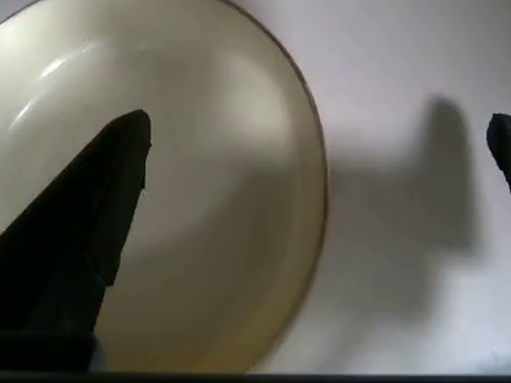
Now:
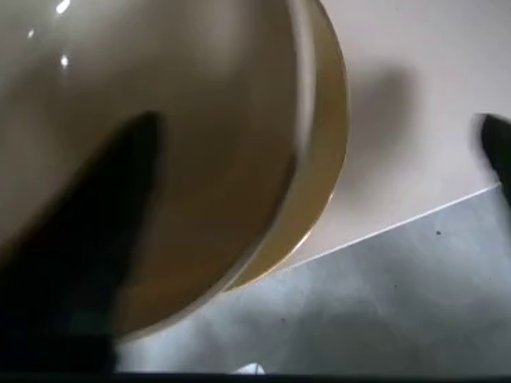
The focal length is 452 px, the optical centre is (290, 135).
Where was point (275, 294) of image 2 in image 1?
out of view
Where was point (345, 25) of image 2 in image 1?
[331, 133]
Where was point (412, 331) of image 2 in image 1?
out of view
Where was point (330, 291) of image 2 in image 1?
out of view
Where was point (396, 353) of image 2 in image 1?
out of view
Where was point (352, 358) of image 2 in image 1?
out of view
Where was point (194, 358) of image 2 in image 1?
out of view
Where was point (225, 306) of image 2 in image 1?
out of view
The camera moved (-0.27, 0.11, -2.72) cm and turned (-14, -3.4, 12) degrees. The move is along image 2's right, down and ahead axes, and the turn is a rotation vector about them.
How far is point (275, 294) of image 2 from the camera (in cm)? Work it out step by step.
Same point in image 1: out of view, so can't triangulate
Estimated depth ≈ 62.3 cm
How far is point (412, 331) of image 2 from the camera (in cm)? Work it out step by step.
Same point in image 1: out of view, so can't triangulate
Estimated depth ≈ 58.5 cm
